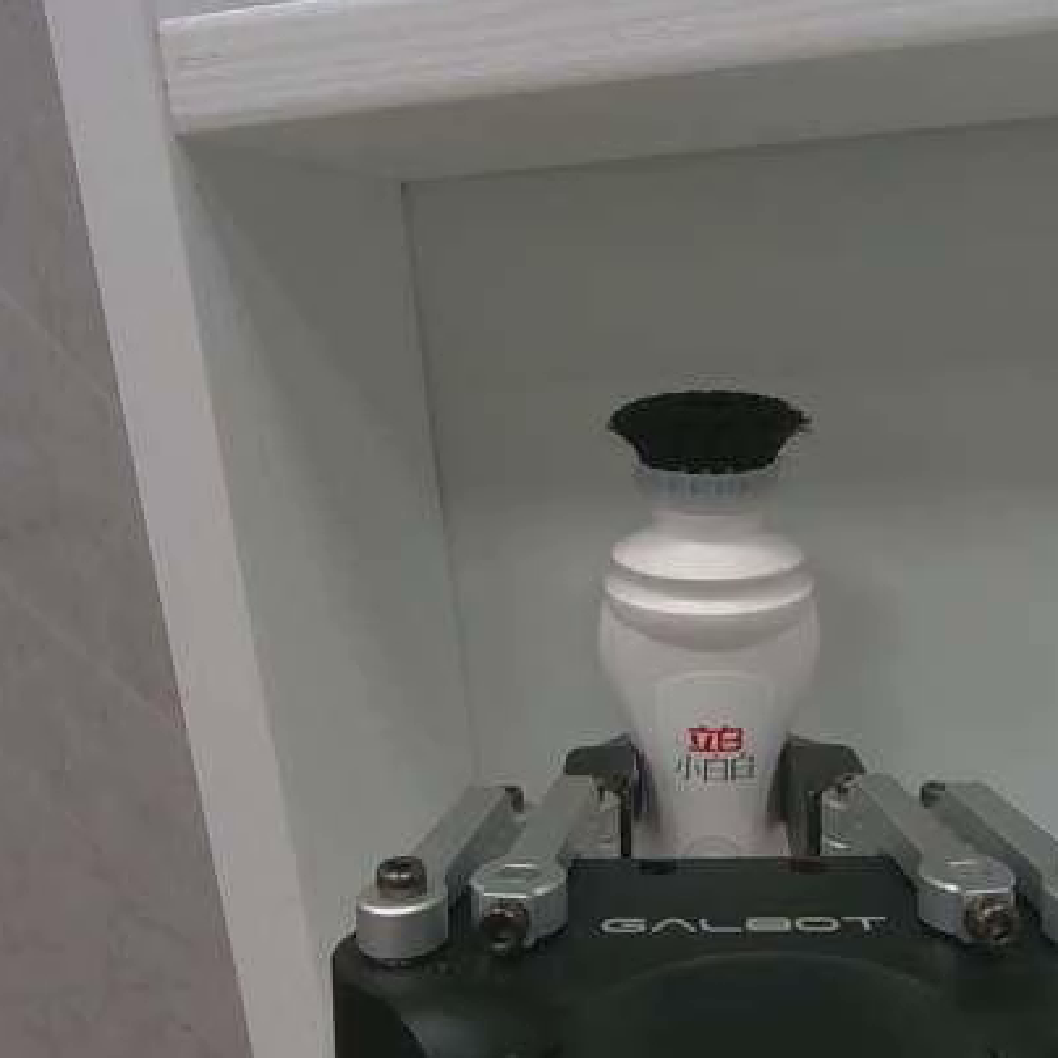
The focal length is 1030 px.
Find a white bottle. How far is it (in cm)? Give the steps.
Position in the image: (708, 616)
Opposite edges: (603, 659), (813, 659)
Size in the image = 813 − 603 = 210 px
Physical size ≈ 4.1 cm
Depth = focal length × physical size / size in the image = 1030 × 4.1 / 210 = 20.1 cm
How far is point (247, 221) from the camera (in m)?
0.181
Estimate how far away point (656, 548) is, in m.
0.194
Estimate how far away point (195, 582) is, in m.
0.176
